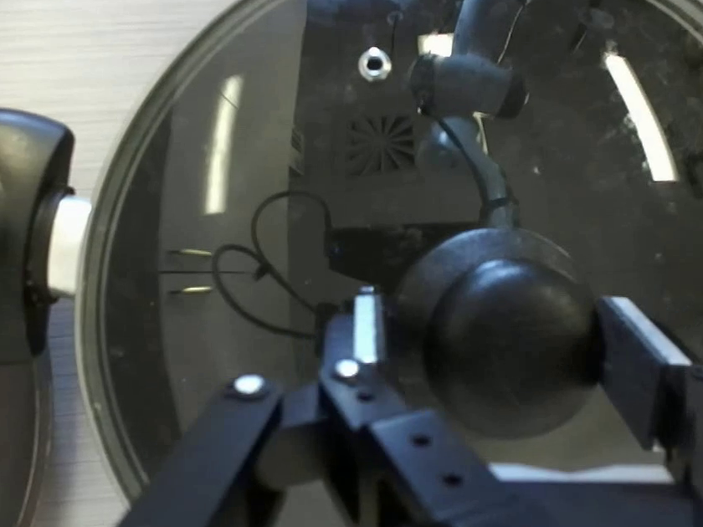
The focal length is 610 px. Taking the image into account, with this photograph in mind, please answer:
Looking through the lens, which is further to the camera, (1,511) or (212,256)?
(1,511)

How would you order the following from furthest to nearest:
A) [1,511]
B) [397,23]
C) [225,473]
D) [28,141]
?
1. [1,511]
2. [28,141]
3. [397,23]
4. [225,473]

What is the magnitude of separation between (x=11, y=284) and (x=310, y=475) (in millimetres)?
131

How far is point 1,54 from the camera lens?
0.958 ft

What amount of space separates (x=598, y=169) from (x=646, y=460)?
88 mm

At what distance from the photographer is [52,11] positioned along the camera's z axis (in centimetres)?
29.1

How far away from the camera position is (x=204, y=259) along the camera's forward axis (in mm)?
185

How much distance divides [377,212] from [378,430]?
89 mm

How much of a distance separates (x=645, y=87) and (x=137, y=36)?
22.4cm

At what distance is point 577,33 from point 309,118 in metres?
0.08

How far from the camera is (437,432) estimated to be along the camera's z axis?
0.318 ft

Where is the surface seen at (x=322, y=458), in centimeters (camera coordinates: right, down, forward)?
(-0.5, 3.7, 11.7)

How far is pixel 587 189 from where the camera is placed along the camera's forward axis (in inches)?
7.08

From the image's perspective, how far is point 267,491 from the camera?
113mm

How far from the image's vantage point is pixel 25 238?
0.20m

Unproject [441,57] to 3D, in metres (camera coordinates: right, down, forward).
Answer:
(0.026, -0.059, 0.174)

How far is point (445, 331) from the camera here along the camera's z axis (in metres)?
0.15

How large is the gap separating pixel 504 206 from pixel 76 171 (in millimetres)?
213

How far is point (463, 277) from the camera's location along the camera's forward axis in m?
0.15

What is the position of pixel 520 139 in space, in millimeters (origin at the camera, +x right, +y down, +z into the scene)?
(49, -36, 177)

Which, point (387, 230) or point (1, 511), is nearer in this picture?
point (387, 230)

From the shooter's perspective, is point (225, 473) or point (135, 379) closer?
point (225, 473)

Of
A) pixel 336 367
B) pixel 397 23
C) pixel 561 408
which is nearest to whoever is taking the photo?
pixel 336 367
